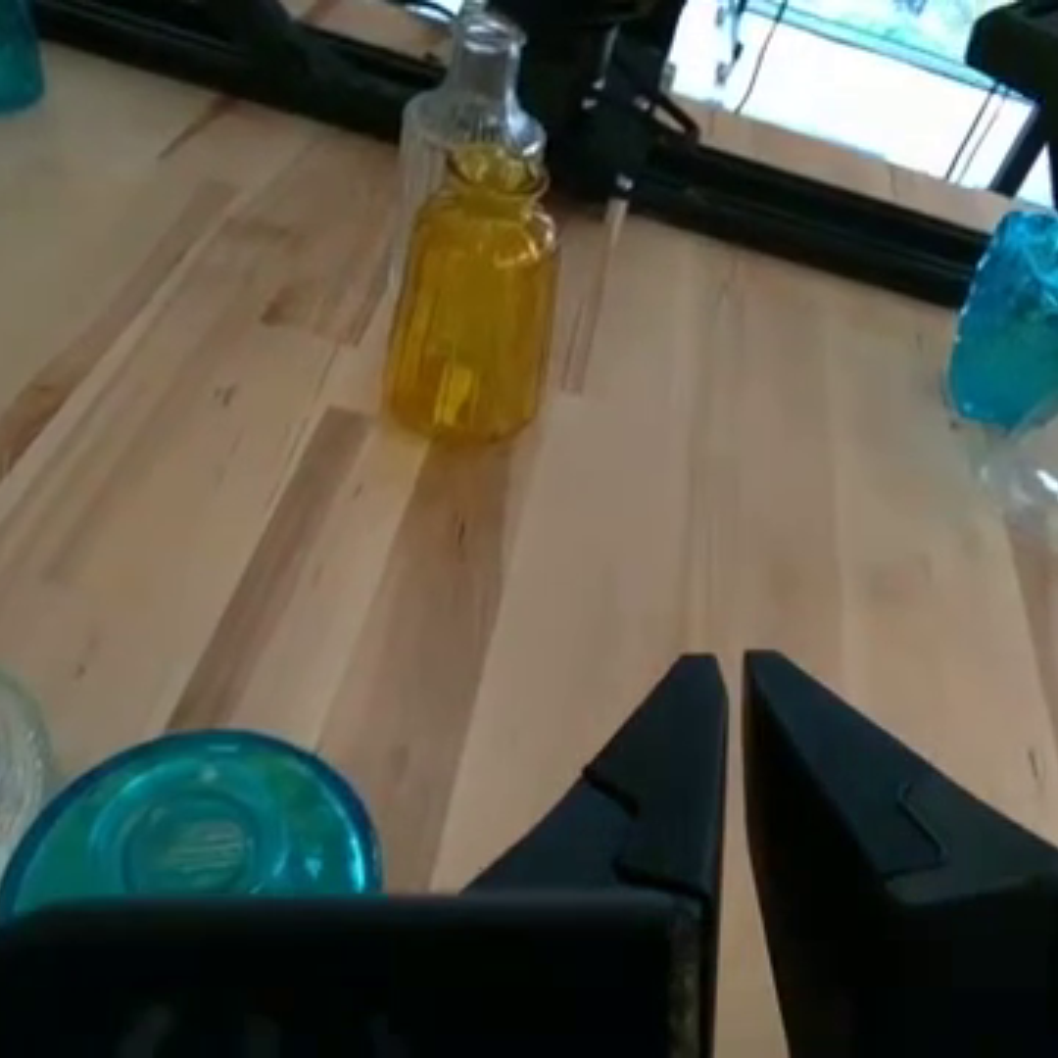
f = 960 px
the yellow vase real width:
57 mm
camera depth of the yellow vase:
362 mm
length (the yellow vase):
112 mm
